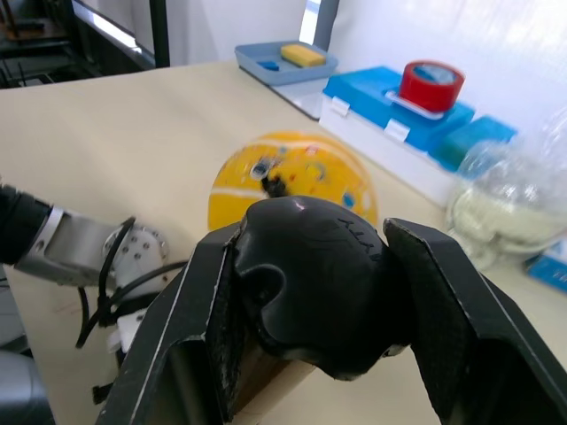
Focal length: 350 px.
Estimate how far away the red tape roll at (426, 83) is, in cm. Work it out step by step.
Physical size ≈ 9.1 cm
Edges: (404, 74), (457, 96)
Size in the image = √((457 - 404)² + (96 - 74)²) = 57 px
Depth = focal length × physical size / size in the image = 350 × 9.1 / 57 = 55.9 cm
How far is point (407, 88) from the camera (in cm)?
56.0
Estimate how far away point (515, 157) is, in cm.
44.7
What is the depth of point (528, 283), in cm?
43.6
